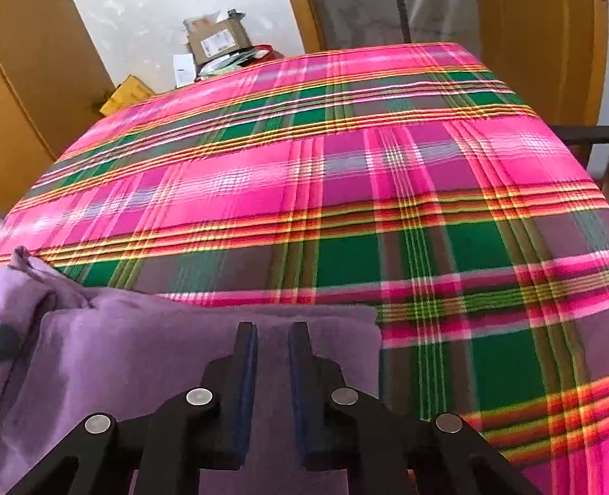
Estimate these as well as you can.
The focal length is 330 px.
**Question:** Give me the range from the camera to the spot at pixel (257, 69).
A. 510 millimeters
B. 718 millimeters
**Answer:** A

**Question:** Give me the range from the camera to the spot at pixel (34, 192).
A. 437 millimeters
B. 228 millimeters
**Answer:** A

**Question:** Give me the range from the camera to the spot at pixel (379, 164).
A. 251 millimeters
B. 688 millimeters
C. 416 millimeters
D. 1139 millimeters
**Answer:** A

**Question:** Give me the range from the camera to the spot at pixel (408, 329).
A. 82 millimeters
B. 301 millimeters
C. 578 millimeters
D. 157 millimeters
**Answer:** D

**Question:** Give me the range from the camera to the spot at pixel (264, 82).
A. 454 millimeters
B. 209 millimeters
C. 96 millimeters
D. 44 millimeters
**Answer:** A

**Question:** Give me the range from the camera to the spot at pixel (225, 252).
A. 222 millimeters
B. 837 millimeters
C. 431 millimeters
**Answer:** A

